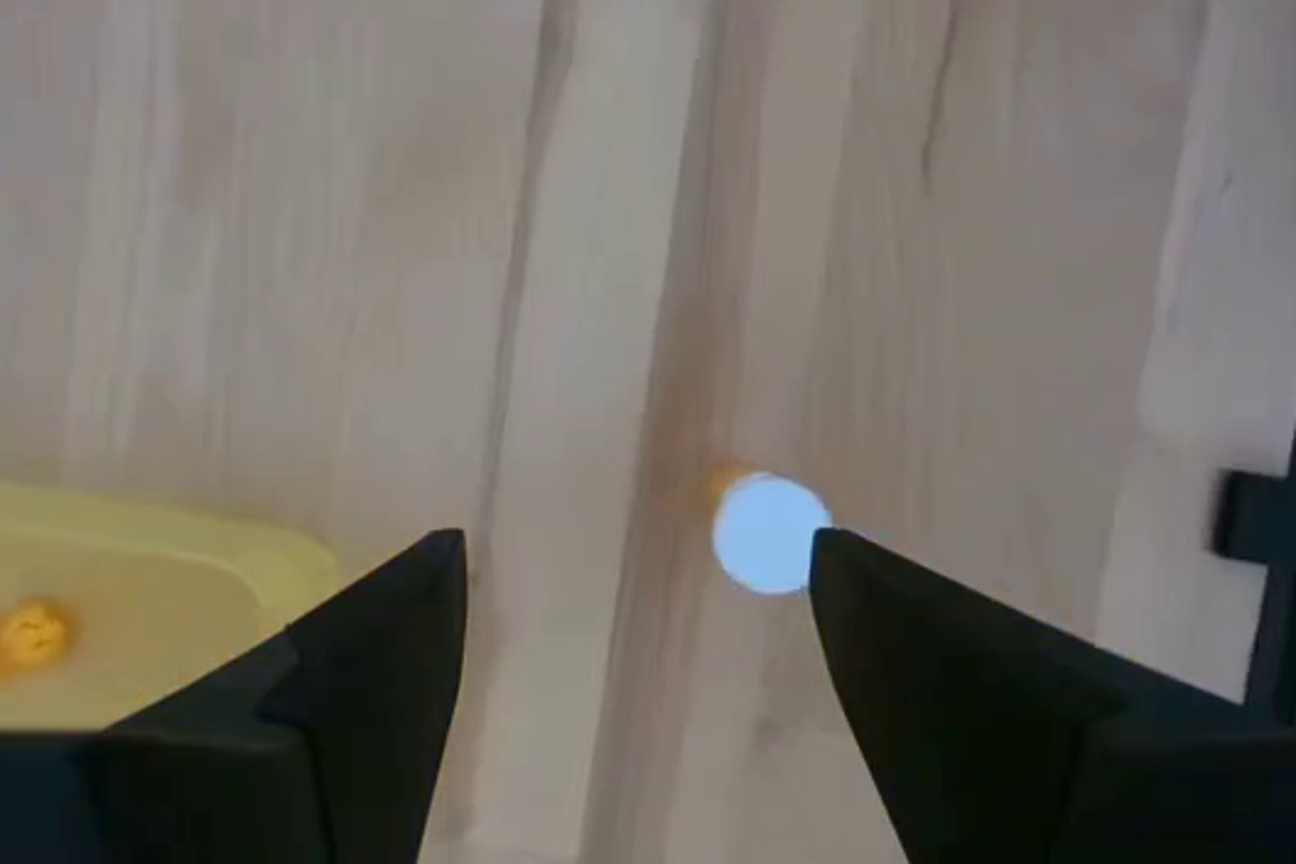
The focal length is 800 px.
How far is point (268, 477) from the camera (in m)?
0.252
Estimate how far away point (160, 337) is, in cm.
25.3
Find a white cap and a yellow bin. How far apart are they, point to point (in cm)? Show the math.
White cap: at (769, 519), depth: about 17.9 cm
Yellow bin: at (175, 582), depth: about 25.6 cm
Offset in the image plane: about 17.5 cm
Depth offset = 25.6 - 17.9 = 7.7 cm
Straight-line distance = sqrt(offset in the image plane^2 + depth offset^2) = sqrt(17.5^2 + 7.7^2) = 19.1 cm
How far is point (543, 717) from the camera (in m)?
0.248
